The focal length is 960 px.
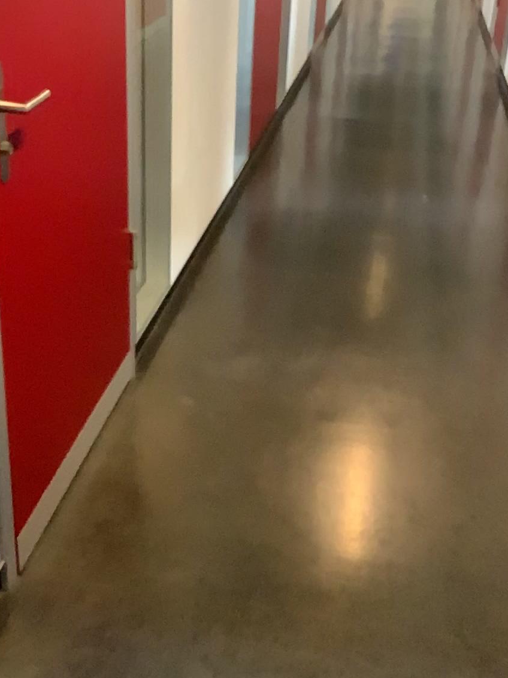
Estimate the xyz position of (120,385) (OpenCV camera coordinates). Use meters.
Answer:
(-0.41, 0.14, 2.92)

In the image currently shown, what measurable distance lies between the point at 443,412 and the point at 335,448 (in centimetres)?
42

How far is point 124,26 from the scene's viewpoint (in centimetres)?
253

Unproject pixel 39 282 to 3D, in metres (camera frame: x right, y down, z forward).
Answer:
(-0.49, -0.13, 2.18)

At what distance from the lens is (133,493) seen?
2.53 m

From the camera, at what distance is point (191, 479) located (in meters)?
2.60

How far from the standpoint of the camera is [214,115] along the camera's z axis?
3.97 meters

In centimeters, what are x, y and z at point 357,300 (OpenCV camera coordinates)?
(40, -15, 372)

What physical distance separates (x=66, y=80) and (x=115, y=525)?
1081 mm

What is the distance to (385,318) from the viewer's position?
358 centimetres

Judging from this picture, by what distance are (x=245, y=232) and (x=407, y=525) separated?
6.96ft

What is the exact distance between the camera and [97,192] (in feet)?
7.69

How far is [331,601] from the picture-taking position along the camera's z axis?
220 cm

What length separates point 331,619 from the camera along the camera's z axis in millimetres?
2147

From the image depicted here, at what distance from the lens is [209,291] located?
12.2 ft
